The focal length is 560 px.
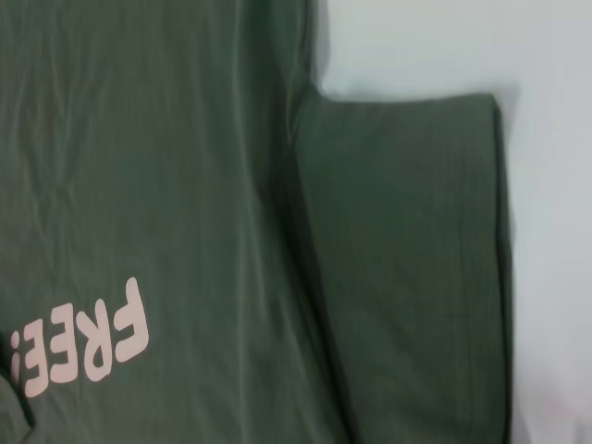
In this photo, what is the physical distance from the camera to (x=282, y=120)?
281mm

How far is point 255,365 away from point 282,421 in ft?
0.097

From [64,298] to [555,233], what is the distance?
1.083ft

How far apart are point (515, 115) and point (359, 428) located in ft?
0.468

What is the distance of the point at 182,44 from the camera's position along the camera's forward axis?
343mm

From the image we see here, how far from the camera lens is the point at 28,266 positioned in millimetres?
437

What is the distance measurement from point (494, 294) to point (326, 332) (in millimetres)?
79

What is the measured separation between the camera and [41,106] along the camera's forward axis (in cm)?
45.0

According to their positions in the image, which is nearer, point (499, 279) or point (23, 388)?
point (499, 279)

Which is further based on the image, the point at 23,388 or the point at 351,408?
the point at 23,388

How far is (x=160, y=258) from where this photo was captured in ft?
1.101

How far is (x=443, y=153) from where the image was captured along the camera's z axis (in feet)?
0.747

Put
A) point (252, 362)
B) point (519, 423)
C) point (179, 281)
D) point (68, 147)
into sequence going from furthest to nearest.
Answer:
point (68, 147), point (179, 281), point (252, 362), point (519, 423)

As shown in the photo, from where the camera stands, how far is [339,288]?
9.96 inches

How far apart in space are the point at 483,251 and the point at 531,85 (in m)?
0.064

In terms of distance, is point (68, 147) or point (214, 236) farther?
point (68, 147)

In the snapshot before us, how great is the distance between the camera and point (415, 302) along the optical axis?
23.0 cm

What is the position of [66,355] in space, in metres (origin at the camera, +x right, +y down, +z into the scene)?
(-0.163, 0.091, 0.391)

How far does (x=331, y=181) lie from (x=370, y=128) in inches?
1.20

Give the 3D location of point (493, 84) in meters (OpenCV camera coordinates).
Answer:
(0.074, -0.054, 0.218)

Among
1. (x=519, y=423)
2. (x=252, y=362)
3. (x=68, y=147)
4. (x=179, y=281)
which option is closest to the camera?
(x=519, y=423)

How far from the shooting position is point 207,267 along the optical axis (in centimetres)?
30.9

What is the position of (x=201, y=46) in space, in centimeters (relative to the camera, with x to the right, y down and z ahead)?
(-5.9, -10.4, 33.1)
